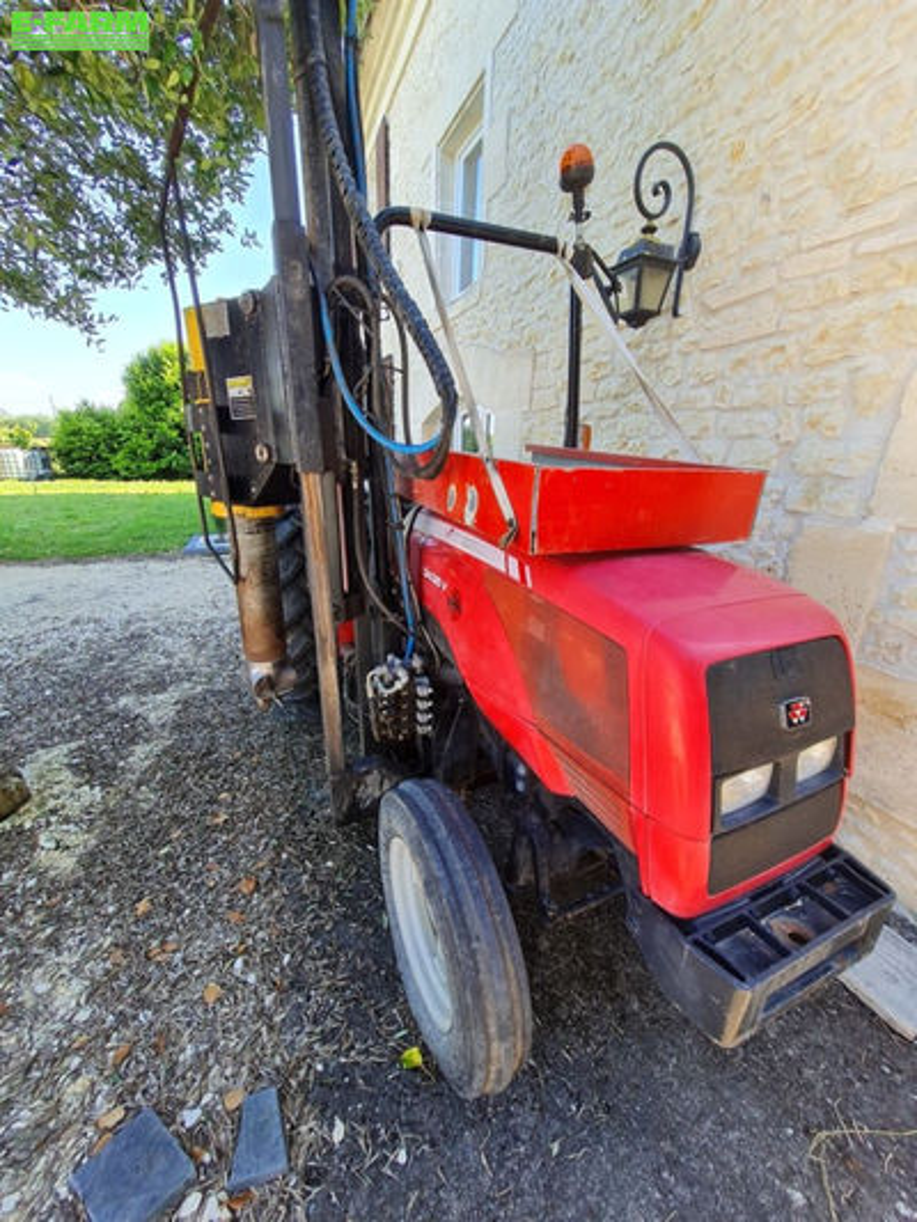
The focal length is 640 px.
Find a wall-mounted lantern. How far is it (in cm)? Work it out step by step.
Position in the image: (652, 253)
Edges: (633, 326), (677, 145)
Apparent size = √((677 - 633)² + (326 - 145)²) = 186 px
Actual size ≈ 68.0 cm
Distance = focal length × actual size / apparent size = 640 × 68.0 / 186 = 234.0 cm
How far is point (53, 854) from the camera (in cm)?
195.4
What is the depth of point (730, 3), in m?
2.19
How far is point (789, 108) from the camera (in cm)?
199.0
